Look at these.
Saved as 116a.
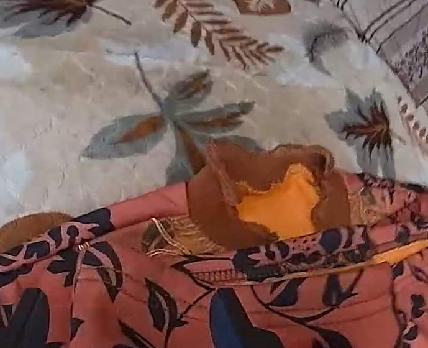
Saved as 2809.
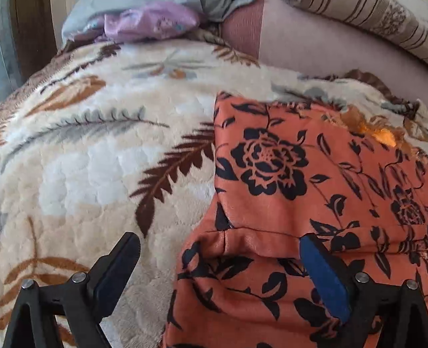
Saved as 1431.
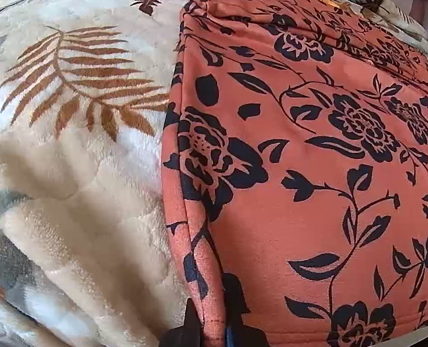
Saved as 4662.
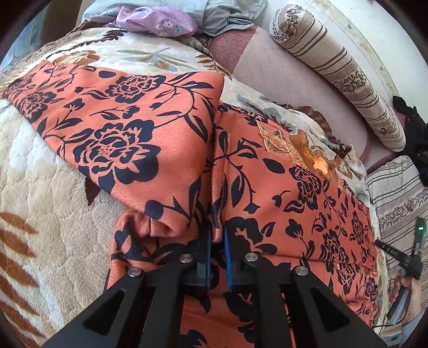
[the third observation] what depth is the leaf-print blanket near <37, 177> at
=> That's 12 centimetres.
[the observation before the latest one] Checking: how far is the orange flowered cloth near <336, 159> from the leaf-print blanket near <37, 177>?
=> Approximately 18 centimetres.
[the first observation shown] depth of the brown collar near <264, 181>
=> Estimated at 26 centimetres.
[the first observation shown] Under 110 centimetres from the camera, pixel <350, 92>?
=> Yes
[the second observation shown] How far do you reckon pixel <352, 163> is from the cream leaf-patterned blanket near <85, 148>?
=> That's roughly 28 centimetres.
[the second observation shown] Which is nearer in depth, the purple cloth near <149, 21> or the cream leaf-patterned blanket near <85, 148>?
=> The cream leaf-patterned blanket is closer.
